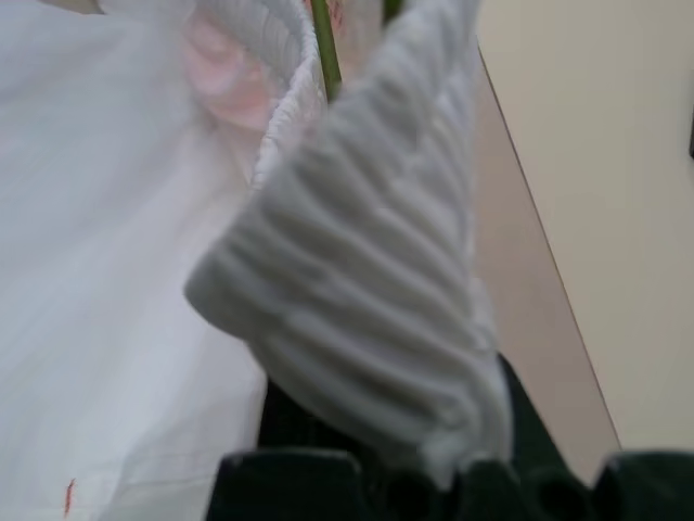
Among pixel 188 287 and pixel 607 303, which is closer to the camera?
pixel 188 287

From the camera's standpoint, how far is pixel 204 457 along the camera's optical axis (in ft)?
0.606

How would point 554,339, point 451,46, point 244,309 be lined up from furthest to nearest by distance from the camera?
point 554,339 → point 451,46 → point 244,309

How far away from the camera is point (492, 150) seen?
0.364 m

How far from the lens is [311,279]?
3.19 inches

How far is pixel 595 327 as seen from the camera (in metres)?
0.394

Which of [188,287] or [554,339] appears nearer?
[188,287]

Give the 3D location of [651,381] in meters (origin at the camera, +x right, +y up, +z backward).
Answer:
(0.300, -0.120, -0.411)

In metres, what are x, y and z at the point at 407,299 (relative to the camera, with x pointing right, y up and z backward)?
(0.014, -0.008, -0.089)

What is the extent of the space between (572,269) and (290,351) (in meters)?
0.387

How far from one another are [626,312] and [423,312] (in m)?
0.418

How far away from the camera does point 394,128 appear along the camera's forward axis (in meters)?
0.094

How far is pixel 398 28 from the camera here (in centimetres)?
10.0

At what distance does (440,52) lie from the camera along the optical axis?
0.105 m

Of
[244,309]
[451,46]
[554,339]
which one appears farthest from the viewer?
[554,339]

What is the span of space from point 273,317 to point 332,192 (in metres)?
0.027

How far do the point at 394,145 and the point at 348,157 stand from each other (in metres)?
0.014

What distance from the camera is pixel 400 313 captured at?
0.288 ft

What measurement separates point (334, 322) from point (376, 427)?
0.81 inches

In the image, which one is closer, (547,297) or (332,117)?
(332,117)

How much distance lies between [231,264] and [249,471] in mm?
35

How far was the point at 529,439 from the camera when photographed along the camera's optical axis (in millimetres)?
73

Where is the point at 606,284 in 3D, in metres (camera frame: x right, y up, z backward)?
(0.255, -0.025, -0.409)
